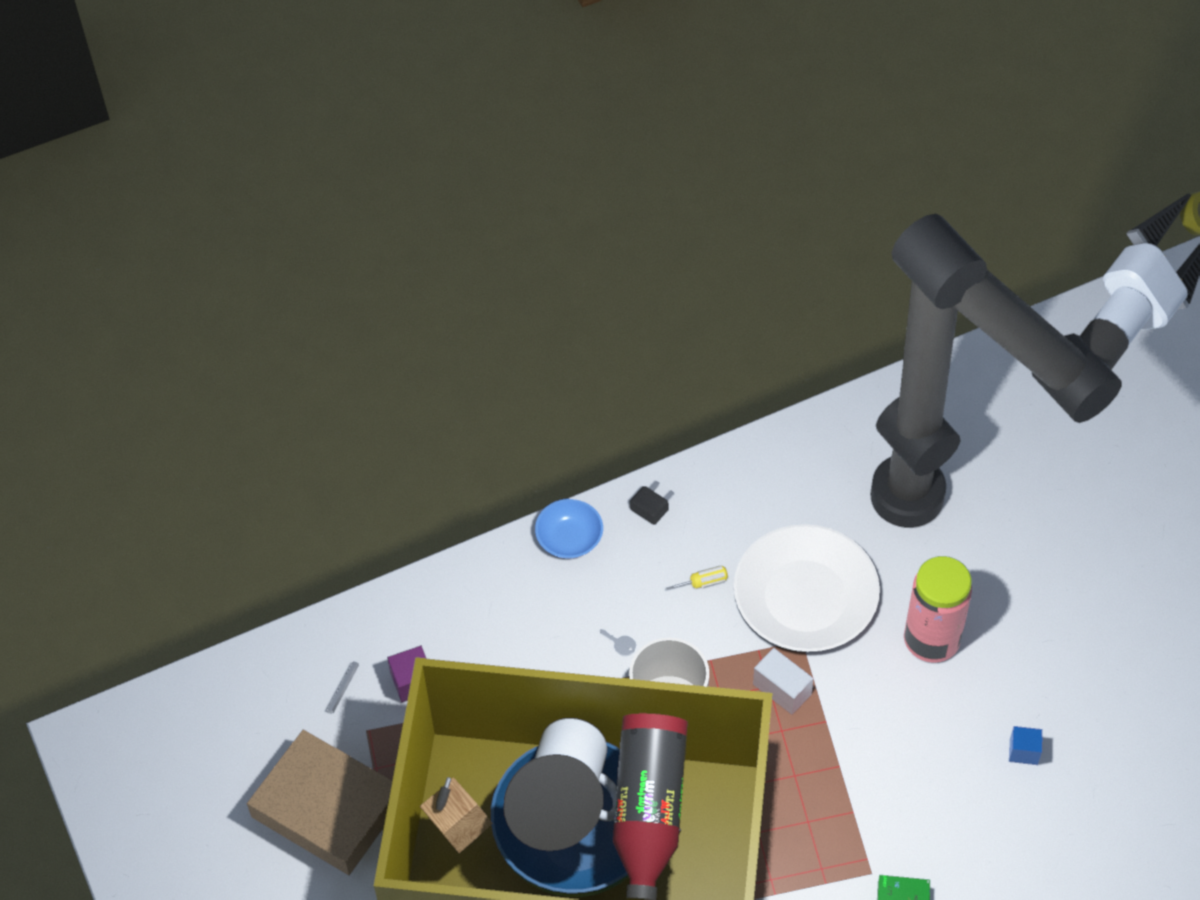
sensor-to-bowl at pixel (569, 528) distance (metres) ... 2.81
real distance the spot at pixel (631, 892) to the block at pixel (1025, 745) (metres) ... 0.49
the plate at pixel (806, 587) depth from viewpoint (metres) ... 2.76
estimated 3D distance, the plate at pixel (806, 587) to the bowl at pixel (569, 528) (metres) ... 0.29
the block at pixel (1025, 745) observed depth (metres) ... 2.61
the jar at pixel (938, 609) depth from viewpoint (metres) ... 2.60
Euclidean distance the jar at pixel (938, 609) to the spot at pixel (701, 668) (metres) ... 0.27
